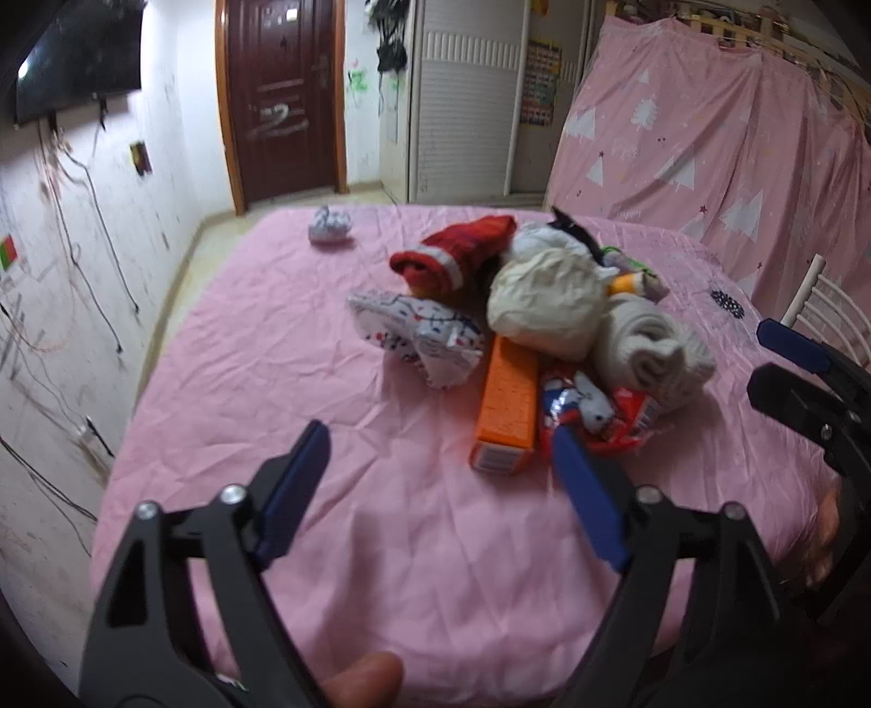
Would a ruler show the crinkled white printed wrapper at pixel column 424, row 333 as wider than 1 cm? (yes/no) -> Yes
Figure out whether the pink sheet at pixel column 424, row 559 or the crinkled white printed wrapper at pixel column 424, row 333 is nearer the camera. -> The pink sheet
